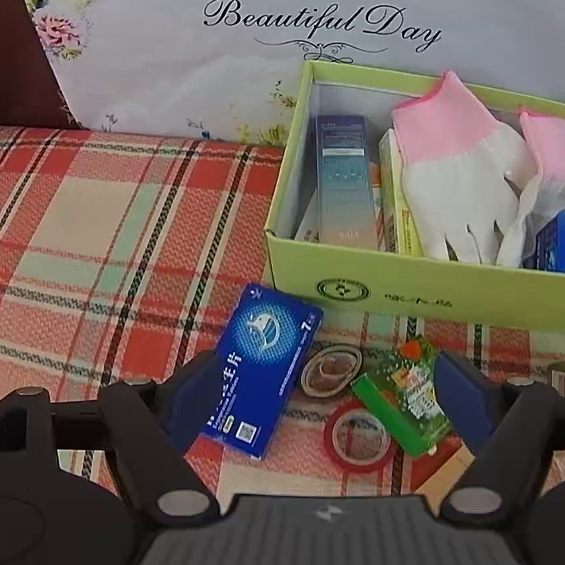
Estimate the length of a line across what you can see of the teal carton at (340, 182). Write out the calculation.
Real size: about 4.0 cm
Edges: (316, 183), (370, 181)
Apparent size = sqrt((370 - 316)^2 + (183 - 181)^2) = 54 px
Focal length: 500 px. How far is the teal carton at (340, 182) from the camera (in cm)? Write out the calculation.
Depth = focal length * real size / apparent size = 500 * 4.0 / 54 = 37.0 cm
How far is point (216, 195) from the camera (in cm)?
39.9
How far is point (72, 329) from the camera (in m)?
0.328
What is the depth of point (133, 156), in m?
0.421
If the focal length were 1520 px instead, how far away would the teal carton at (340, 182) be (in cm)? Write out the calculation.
Depth = focal length * real size / apparent size = 1520 * 4.0 / 54 = 112.6 cm
